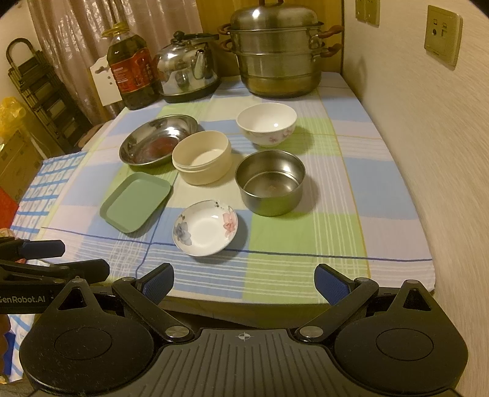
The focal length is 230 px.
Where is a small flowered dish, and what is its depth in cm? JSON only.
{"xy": [205, 227], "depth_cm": 36.8}
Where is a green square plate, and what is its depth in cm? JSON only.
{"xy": [136, 202], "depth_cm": 44.1}
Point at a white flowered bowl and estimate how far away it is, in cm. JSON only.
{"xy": [266, 124], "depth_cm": 48.2}
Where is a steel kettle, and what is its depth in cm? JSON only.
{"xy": [186, 73], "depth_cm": 63.1}
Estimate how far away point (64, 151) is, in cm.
172.9
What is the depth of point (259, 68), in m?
0.544
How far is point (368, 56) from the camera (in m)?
0.452
